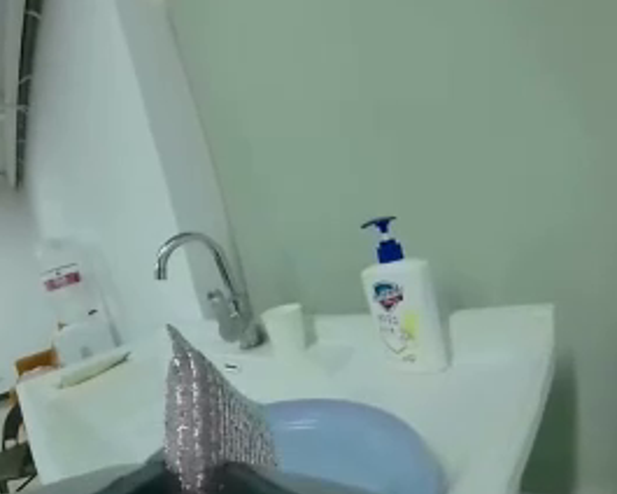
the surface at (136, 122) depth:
95 cm
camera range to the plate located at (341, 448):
30 cm
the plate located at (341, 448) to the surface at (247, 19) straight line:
90 cm
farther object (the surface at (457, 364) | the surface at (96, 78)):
The surface at (96, 78)
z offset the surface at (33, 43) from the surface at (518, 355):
138 cm
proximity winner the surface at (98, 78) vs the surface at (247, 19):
The surface at (247, 19)
